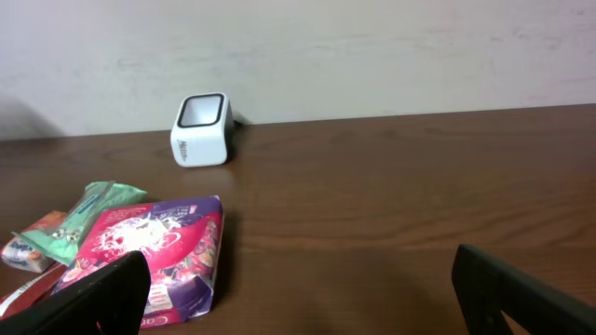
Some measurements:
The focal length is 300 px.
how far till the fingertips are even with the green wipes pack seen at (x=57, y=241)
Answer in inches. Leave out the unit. 6.4
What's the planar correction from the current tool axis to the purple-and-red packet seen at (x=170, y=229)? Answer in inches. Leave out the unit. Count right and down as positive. -4.5, 3.8
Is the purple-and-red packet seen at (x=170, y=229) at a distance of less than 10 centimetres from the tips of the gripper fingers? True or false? False
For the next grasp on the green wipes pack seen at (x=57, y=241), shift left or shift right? left
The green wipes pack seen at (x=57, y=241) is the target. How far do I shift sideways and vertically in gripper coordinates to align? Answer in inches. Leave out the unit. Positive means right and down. -9.3, 4.7
